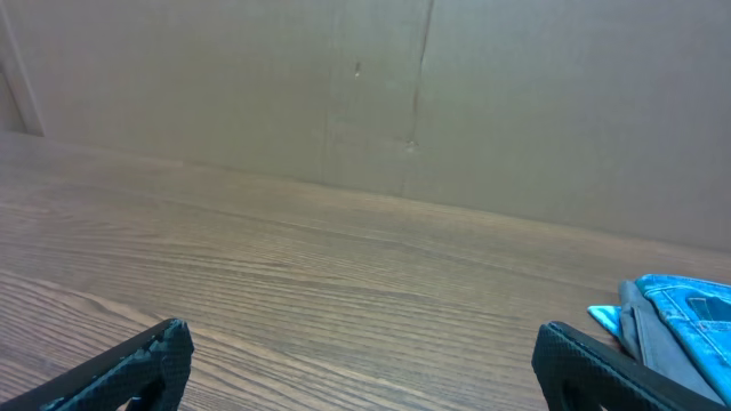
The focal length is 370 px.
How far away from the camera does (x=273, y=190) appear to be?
0.64 m

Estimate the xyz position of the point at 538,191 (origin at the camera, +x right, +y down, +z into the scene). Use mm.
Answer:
(282, -21, 590)

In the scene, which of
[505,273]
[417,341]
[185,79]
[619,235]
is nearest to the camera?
[417,341]

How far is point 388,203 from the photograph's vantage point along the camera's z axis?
0.62m

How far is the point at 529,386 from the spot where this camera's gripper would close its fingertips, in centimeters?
28.0

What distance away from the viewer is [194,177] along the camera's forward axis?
0.68 metres

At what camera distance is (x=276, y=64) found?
62.2 cm

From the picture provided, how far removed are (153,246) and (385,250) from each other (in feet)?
0.97

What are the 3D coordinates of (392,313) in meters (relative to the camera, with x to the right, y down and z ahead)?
(0.031, 0.112, 0.378)

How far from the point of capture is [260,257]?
0.45 m

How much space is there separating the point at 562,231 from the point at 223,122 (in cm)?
61.4

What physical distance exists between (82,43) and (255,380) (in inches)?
29.77

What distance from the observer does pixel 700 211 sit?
21.23 inches

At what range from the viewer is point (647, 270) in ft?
1.57

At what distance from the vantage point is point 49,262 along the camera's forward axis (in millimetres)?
419

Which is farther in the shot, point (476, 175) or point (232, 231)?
point (476, 175)

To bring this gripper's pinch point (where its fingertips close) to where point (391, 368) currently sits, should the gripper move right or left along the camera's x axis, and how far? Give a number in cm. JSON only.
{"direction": "right", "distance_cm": 2.5}

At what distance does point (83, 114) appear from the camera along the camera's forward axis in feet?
2.53

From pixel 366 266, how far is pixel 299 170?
301mm

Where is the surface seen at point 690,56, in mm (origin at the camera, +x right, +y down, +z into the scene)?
(425, -191, 476)

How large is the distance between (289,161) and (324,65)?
18.4cm

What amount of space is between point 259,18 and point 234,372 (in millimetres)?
536

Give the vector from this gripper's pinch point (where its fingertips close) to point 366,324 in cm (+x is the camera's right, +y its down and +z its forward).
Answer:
(0.4, 8.3, 26.6)

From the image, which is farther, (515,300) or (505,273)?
(505,273)

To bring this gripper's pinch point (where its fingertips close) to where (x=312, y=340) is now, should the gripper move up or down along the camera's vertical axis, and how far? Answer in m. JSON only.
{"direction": "down", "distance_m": 0.090}

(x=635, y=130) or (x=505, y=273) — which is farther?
(x=635, y=130)

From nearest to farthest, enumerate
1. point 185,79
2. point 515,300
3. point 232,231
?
point 515,300 < point 232,231 < point 185,79
